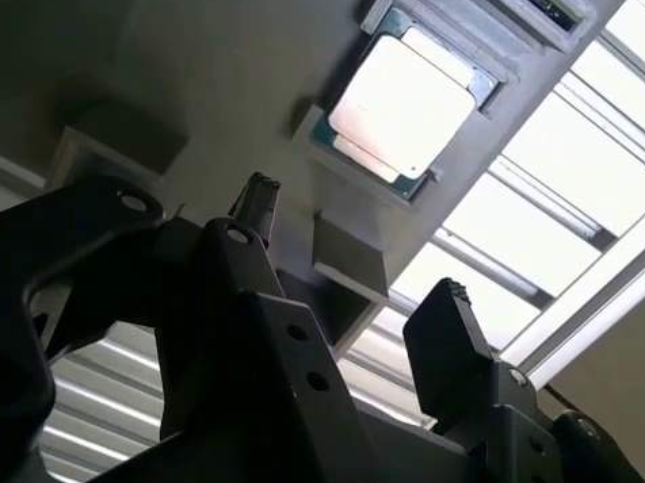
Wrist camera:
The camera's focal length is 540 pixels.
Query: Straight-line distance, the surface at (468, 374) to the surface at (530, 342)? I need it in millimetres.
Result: About 164 mm.
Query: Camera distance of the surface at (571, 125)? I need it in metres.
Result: About 0.216 m.
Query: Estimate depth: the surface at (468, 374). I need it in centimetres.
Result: About 12.3 cm.
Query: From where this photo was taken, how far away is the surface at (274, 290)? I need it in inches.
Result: About 3.8 in.
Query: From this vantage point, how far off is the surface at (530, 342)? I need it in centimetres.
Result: About 26.9 cm.
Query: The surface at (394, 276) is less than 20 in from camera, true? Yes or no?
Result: Yes.
